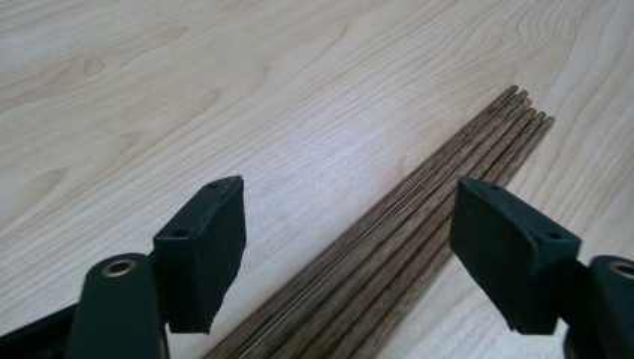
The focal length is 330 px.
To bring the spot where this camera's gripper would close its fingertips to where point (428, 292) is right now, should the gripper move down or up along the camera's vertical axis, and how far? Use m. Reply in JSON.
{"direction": "down", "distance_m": 0.040}

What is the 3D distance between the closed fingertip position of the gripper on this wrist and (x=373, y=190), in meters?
0.049

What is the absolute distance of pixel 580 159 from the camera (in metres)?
0.178

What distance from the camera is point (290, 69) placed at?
0.194m

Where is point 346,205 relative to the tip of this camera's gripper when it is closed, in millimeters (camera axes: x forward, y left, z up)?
(41, -4, -5)

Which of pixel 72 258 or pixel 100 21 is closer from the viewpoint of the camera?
pixel 72 258

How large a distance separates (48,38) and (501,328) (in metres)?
0.283

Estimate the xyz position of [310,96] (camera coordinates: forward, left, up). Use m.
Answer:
(0.185, 0.004, 0.047)

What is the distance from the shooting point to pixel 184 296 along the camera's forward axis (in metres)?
0.070

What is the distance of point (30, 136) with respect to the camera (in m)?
0.159

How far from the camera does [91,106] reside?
17.0 centimetres

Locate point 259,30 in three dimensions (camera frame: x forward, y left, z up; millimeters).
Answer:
(208, 37, 96)

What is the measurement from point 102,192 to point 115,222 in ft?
0.058

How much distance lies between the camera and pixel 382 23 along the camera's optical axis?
0.221 meters

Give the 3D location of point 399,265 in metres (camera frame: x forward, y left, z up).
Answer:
(0.137, -0.035, -0.036)

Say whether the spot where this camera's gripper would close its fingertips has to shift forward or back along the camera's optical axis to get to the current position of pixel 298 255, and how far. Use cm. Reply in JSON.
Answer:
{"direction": "forward", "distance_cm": 2.8}

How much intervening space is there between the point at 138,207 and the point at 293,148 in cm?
7.7

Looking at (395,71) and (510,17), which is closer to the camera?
(395,71)

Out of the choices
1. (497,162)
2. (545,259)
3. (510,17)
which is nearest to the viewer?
(545,259)

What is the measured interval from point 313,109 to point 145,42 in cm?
11.2

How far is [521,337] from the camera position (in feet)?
0.433

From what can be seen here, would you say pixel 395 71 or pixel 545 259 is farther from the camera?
pixel 395 71

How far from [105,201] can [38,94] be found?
8.0 cm

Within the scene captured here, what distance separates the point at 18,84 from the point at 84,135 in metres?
0.054

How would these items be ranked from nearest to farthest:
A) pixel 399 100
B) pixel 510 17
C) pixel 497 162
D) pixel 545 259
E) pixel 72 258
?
pixel 545 259, pixel 72 258, pixel 497 162, pixel 399 100, pixel 510 17

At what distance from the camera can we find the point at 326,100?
0.603ft

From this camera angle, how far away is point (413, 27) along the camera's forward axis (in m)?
0.221
